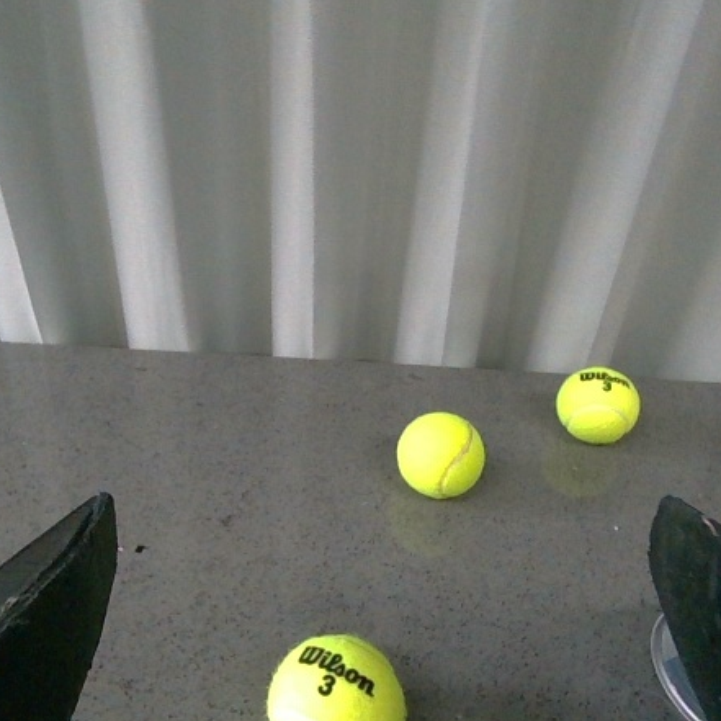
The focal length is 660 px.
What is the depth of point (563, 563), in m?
0.45
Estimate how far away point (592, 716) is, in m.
0.36
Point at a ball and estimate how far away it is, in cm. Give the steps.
Position in the image: (335, 703)
Edges: (267, 701), (404, 701)
Apparent size = 404 − 267 = 137 px
Physical size ≈ 6.7 cm
Distance = focal length × physical size ÷ apparent size = 660 × 6.7 ÷ 137 = 32.3 cm
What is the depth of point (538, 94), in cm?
54.8
